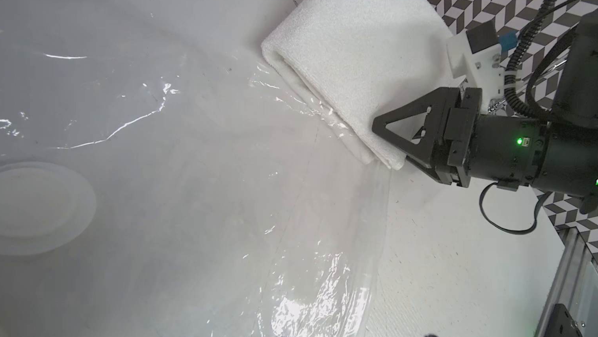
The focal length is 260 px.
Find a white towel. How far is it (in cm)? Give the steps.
Position in the image: (355, 50)
Endpoints: (319, 114), (432, 7)
Apparent size = √((432 − 319)² + (114 − 7)²) = 156 px
Actual size ≈ 19.7 cm
Distance from the camera = focal length × actual size ÷ apparent size = 260 × 19.7 ÷ 156 = 32.8 cm
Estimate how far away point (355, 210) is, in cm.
29.0
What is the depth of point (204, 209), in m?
0.213
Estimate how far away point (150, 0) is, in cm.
23.9
